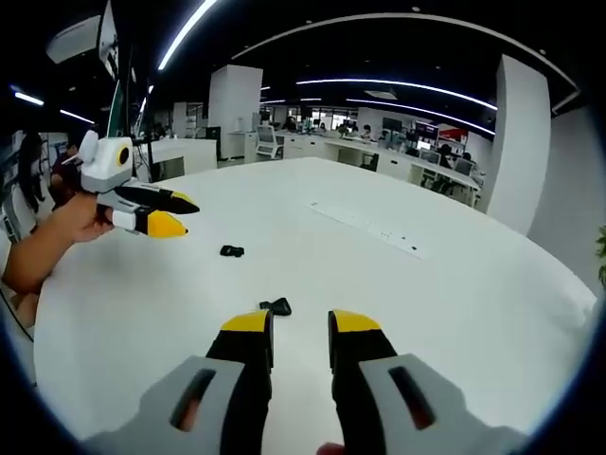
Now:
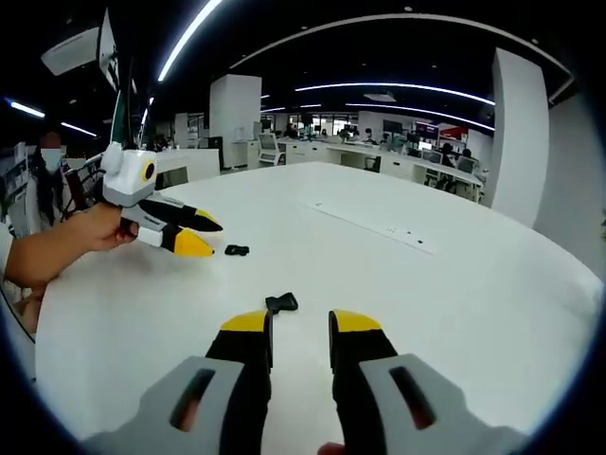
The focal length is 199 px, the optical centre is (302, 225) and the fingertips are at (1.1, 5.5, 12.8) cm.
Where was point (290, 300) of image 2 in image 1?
[284, 305]
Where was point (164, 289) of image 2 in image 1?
[158, 290]
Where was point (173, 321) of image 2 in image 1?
[169, 323]
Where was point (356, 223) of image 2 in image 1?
[351, 225]
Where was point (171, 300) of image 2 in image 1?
[166, 303]
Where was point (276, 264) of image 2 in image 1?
[271, 266]
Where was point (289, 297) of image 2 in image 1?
[282, 302]
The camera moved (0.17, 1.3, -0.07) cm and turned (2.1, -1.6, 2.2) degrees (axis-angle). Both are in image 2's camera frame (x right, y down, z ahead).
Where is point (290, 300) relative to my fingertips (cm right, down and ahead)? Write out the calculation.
In image 1: (284, 305)
Lens distortion: too large to triangulate
Depth by eye ≈ 18.2 cm
Right of the camera ≈ -1.1 cm
Down from the camera ≈ 7.2 cm
From the fingertips = (right, down, depth) - fingertips = (-1.1, 7.2, 18.2) - (1.1, 5.5, 12.8) = (-2.2, 1.7, 5.4) cm
If I closed now, would that point be between the fingertips? no
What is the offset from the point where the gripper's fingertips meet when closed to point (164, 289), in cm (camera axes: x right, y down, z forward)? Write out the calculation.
In image 1: (158, 290)
Lens distortion: too large to triangulate
Depth by eye ≈ 18.2 cm
Right of the camera ≈ -16.2 cm
Down from the camera ≈ 7.5 cm
From the fingertips = (right, down, depth) - fingertips = (-16.2, 7.5, 18.2) - (1.1, 5.5, 12.8) = (-17.3, 2.0, 5.4) cm
If I closed now, would that point be between the fingertips? no
